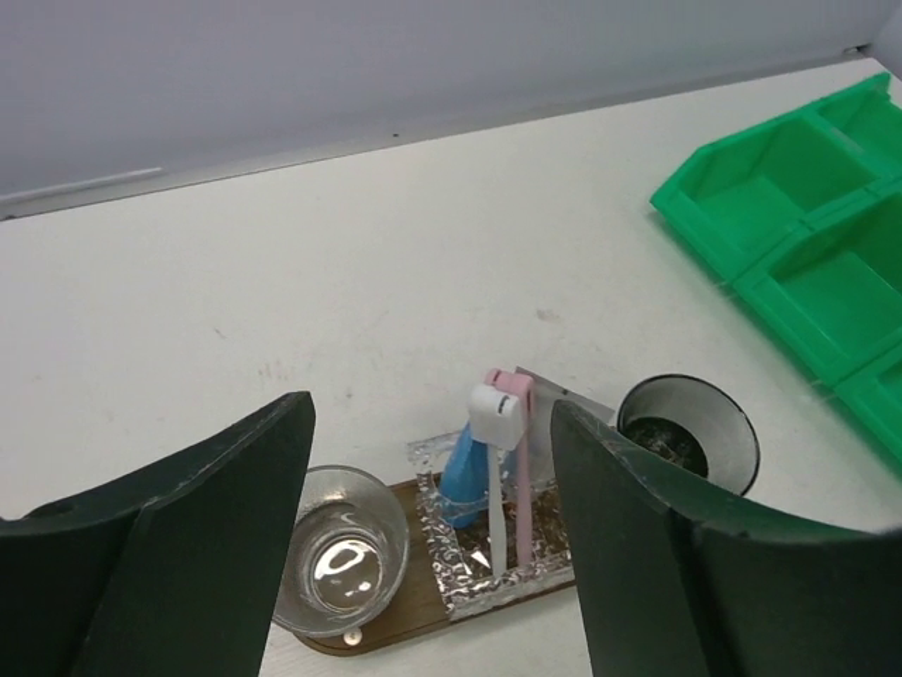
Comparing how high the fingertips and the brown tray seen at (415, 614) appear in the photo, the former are higher.
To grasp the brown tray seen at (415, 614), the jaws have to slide left.
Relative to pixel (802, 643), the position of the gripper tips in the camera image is higher.
